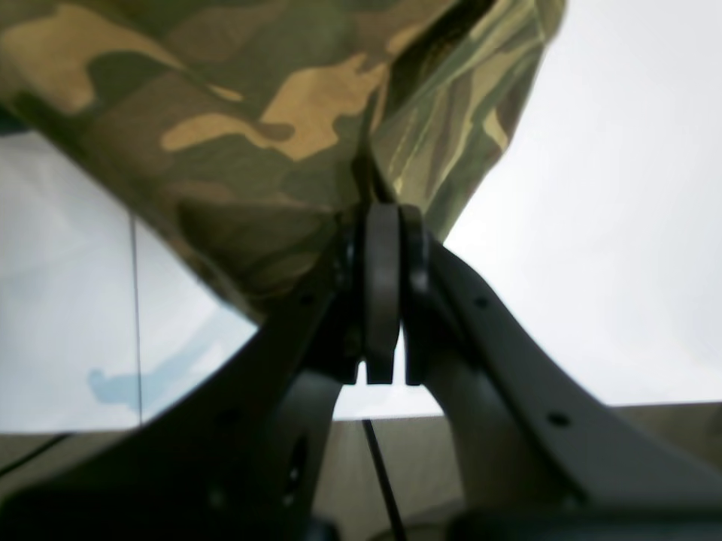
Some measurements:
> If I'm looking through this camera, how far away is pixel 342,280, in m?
~0.091m
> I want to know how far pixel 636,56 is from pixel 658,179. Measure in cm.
~6.5cm
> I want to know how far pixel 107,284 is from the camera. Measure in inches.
~6.8in
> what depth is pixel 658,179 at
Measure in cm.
~21.1cm
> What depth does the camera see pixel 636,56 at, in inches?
~7.3in
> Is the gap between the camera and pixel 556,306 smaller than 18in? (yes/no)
yes
